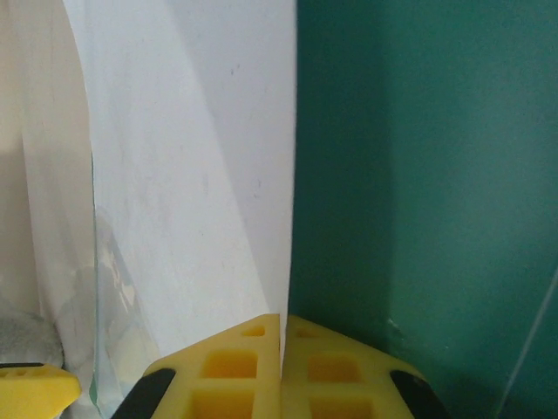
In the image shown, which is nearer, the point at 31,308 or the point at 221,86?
the point at 221,86

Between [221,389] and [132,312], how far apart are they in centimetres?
15.4

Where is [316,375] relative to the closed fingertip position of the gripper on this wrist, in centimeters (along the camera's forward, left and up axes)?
(-2.4, -0.7, 0.0)

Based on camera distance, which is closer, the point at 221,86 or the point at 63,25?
the point at 221,86

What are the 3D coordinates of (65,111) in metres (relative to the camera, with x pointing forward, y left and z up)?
(0.255, 0.159, 0.074)

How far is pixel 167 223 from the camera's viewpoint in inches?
5.81

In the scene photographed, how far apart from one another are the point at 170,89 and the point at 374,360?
0.384 feet

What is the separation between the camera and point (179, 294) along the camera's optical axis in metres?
0.147

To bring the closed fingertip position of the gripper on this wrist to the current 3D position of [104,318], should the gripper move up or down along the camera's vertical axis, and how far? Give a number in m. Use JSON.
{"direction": "down", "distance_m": 0.043}

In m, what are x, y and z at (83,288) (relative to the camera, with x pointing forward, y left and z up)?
(0.276, 0.157, -0.064)

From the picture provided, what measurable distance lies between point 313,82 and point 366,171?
0.026m

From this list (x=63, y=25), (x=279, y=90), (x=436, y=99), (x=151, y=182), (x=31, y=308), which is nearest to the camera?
(x=436, y=99)

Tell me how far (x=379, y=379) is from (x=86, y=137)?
0.227 m

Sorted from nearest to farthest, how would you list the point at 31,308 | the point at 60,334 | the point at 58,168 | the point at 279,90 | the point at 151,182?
1. the point at 279,90
2. the point at 151,182
3. the point at 58,168
4. the point at 60,334
5. the point at 31,308

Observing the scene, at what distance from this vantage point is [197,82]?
4.64 inches

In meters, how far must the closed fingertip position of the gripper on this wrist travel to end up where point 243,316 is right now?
0.023

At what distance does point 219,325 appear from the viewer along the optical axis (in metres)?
0.125

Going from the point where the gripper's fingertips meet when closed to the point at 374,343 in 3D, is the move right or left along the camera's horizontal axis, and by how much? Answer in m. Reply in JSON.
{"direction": "right", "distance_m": 0.020}

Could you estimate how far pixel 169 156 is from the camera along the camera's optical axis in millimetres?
139

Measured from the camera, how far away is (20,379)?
23.6 centimetres

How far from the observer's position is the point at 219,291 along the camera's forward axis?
0.123m

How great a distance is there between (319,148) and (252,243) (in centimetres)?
3.9

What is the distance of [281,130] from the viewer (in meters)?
0.091

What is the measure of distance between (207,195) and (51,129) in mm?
259

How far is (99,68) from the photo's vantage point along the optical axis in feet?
0.600

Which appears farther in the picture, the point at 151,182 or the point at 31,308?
the point at 31,308

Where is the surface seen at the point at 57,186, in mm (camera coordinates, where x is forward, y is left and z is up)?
(302, 195, 21)
